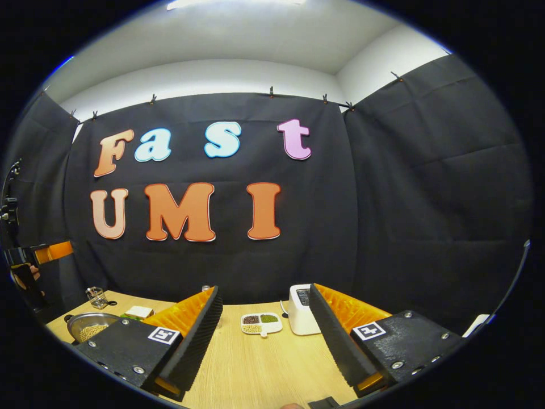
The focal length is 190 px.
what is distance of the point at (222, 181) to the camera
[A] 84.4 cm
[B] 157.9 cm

A

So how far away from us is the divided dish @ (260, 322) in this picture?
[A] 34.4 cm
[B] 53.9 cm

B

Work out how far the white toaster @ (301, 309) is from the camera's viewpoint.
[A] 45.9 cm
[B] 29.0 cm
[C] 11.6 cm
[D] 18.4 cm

A

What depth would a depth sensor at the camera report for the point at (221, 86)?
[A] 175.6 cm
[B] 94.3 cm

B

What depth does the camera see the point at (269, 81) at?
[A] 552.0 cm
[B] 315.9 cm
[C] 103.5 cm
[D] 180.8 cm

C

